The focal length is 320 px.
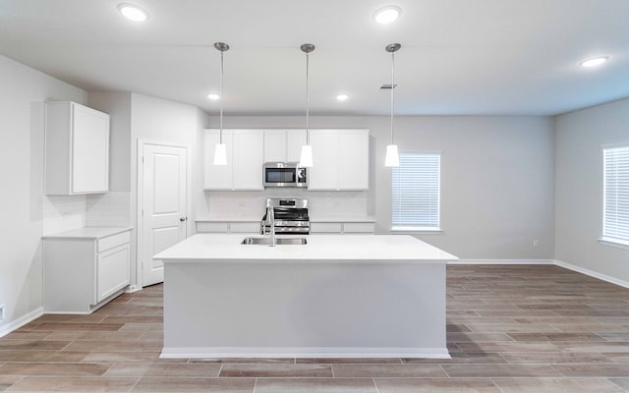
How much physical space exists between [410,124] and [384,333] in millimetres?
3912

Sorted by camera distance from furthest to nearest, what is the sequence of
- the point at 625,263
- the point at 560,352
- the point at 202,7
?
the point at 625,263
the point at 560,352
the point at 202,7

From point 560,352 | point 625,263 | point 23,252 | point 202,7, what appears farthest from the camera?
point 625,263

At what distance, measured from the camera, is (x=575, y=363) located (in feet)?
8.45

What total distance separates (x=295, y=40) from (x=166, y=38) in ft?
3.51

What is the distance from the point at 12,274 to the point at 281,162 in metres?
3.43

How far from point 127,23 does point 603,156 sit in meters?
6.22

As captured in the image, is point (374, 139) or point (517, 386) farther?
point (374, 139)

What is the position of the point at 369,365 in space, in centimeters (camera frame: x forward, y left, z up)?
(253, -43, -133)

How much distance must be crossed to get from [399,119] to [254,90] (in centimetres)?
267

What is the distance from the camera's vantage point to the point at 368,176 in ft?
17.3

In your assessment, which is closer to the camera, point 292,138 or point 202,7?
point 202,7

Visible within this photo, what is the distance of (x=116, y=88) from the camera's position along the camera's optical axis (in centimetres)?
405

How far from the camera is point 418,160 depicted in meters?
5.65

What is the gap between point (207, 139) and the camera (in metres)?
5.23

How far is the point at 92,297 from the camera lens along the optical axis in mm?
3479

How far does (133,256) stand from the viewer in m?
4.24

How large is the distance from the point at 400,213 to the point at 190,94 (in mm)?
3821

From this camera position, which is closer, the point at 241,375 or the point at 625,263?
the point at 241,375

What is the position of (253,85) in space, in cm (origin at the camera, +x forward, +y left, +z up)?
(394, 75, 135)

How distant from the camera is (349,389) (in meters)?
2.23

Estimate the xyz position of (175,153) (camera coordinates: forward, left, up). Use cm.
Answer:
(466, 201, 62)

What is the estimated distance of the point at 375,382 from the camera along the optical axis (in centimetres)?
232
